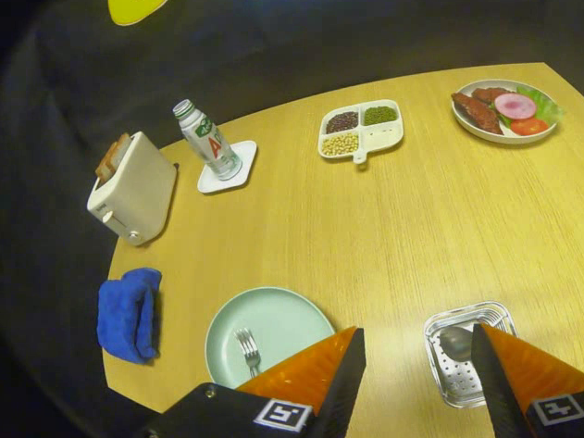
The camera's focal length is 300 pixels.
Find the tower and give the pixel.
No tower in view, so I can't say.
What's the depth to the point at (408, 8)? Roughly is fine. Tell me briefly.
Roughly 46 centimeters.
the depth at the white divided dish? Roughly is fine. Tell me briefly.
Close to 55 centimeters.
Between the point at (304, 40) and the fork, what's closest to the camera? Answer in a sentence.
The fork is closer.
Depth estimate for the point at (191, 155), please. Roughly is fine. Answer in a sentence.
It's about 77 centimeters away.
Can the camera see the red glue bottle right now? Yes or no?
No.
